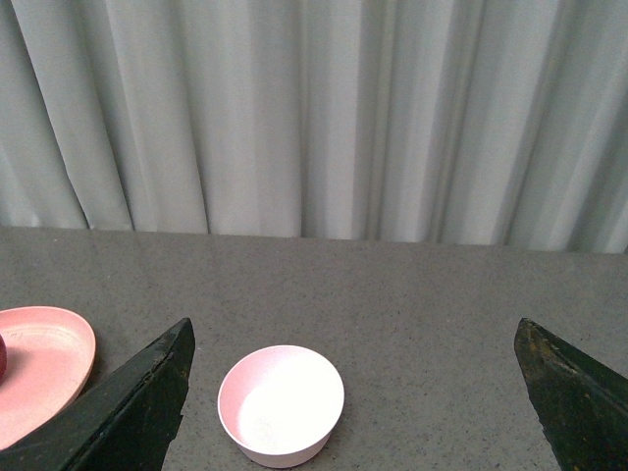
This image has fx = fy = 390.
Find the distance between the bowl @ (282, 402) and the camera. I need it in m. About 0.417m from the camera.
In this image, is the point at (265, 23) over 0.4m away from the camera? yes
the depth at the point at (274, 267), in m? I'd estimate 0.637m.
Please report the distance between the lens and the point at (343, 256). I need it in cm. Roughly 66.6cm from the viewpoint.
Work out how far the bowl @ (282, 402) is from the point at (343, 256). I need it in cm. About 30.1cm apart.
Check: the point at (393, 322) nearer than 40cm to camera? no
